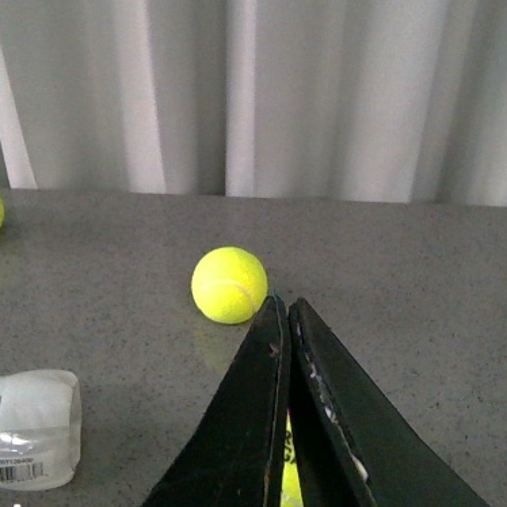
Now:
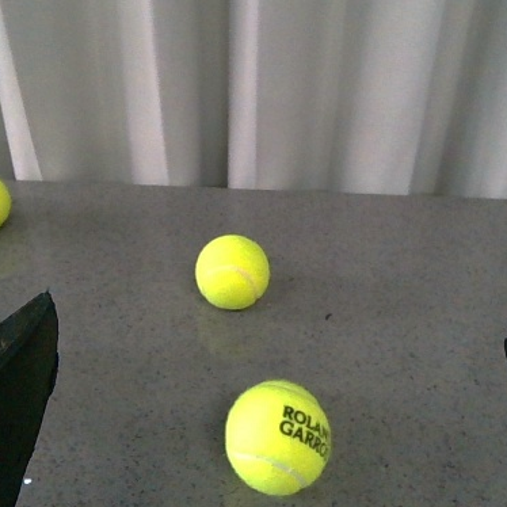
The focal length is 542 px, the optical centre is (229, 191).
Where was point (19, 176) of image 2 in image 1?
[14, 184]
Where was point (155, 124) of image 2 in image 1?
[151, 131]
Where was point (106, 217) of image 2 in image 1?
[101, 226]
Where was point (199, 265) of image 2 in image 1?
[196, 277]
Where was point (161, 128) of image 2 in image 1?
[158, 135]
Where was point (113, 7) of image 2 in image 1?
[108, 12]
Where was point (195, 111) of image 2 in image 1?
[192, 118]
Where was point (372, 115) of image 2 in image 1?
[372, 122]
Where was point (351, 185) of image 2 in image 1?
[351, 192]
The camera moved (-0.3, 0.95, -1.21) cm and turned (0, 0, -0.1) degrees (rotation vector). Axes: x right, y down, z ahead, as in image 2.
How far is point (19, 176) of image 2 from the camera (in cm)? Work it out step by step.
In image 1: (14, 184)
Lens distortion: small
Without the rotation = (14, 184) rotated by (0, 0, 0.1) degrees = (14, 184)
Parallax in y = 184 - 176 = 8 px, too small to triangulate
Estimated depth ≈ 72.6 cm
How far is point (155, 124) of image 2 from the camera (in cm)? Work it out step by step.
In image 1: (151, 131)
Lens distortion: small
Without the rotation = (151, 131) rotated by (0, 0, 0.1) degrees = (151, 131)
Parallax in y = 131 - 124 = 7 px, too small to triangulate
Estimated depth ≈ 65.9 cm
